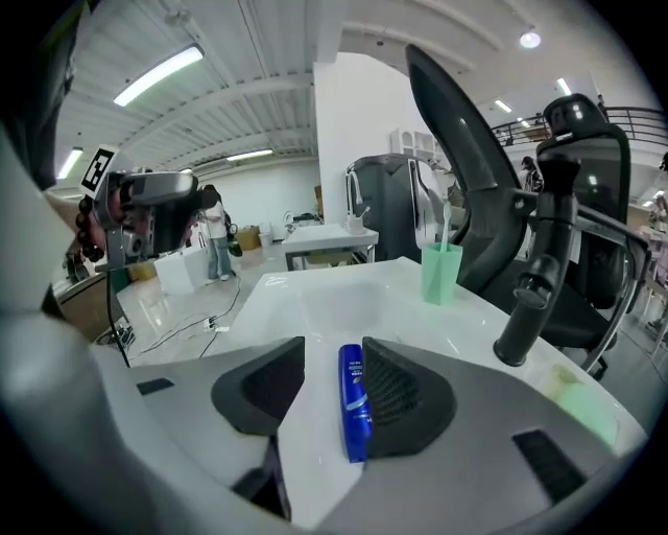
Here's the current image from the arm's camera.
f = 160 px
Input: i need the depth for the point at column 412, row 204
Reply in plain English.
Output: Roughly 1.14 m.
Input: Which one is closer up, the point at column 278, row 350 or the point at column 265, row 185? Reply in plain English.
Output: Looks like the point at column 278, row 350.
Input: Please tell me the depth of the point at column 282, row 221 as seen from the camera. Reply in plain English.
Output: Around 4.77 m.
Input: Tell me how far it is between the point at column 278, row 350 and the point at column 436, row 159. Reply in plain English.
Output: Around 3.14 m, point to point.
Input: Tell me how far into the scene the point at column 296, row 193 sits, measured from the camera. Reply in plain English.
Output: It's roughly 4.53 m from the lens.
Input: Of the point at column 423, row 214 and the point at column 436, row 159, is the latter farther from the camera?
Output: Yep.
